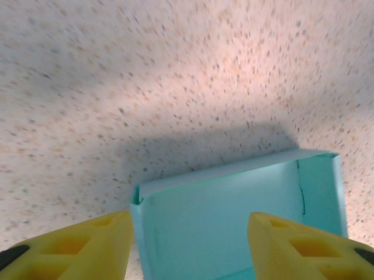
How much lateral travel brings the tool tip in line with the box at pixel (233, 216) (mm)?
39 millimeters to the right
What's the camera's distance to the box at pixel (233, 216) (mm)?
approx. 203 millimeters
